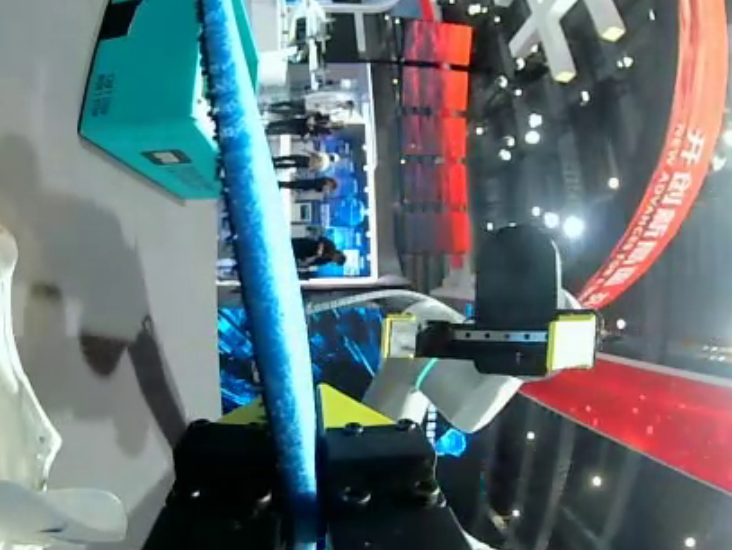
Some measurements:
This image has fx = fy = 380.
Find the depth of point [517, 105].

The estimated depth of point [517, 105] from the camera is 5216 mm.

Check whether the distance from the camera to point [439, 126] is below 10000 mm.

Yes.

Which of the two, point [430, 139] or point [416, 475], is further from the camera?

Of point [430, 139] and point [416, 475], the one with the larger depth is point [430, 139].

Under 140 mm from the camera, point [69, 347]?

No.

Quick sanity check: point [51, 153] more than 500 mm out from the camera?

No.

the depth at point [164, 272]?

From the lens, point [164, 272] is about 566 mm away.

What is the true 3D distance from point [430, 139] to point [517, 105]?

Between point [430, 139] and point [517, 105], the distance is 1588 mm.

